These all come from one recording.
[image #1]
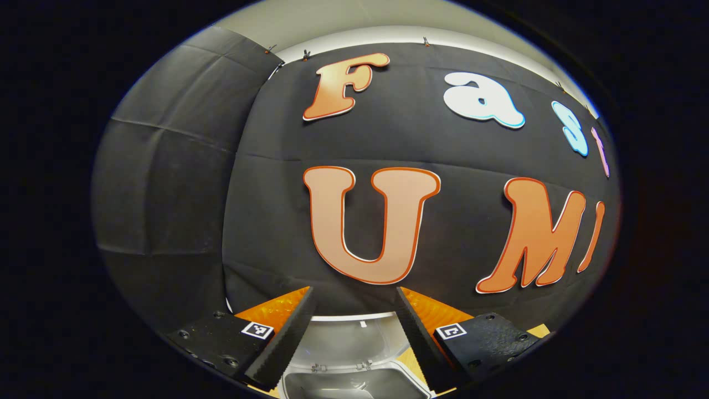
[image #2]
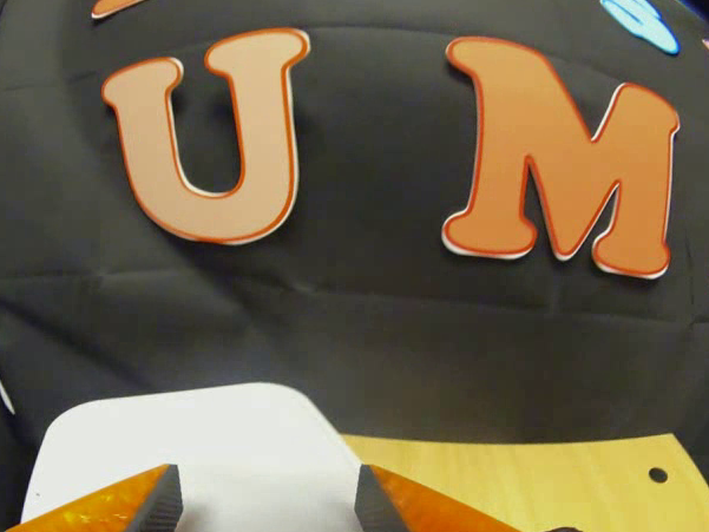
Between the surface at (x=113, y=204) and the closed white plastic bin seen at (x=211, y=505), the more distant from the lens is the surface at (x=113, y=204).
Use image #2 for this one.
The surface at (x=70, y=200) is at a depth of 463 millimeters.
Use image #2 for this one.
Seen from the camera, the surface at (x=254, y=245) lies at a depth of 481 millimeters.
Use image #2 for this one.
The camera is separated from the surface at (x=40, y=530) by 57 millimeters.
